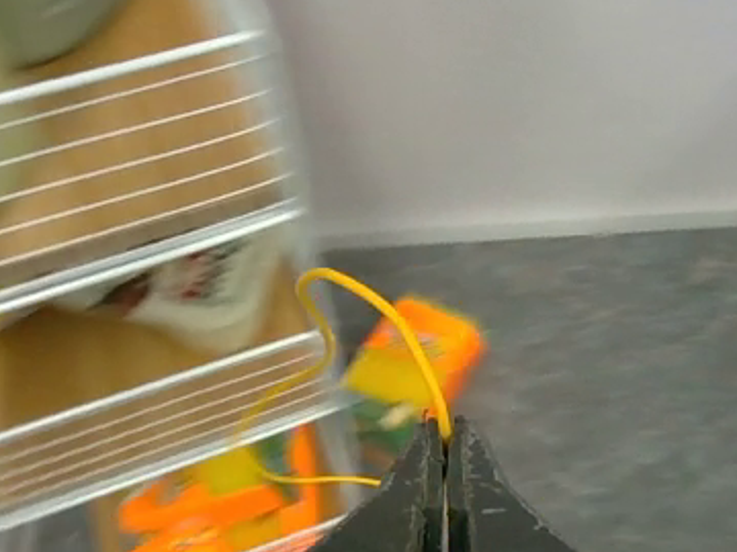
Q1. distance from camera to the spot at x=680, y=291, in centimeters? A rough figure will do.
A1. Depth: 75 centimeters.

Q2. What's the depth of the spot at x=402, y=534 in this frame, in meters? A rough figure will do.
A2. Around 0.09 meters.

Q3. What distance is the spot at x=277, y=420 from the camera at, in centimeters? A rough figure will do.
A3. Roughly 43 centimeters.

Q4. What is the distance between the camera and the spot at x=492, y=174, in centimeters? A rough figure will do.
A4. The camera is 78 centimeters from the spot at x=492, y=174.

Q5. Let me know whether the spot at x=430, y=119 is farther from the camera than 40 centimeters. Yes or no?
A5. yes

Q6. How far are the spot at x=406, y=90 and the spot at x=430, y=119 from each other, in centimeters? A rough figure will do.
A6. 4 centimeters or so.

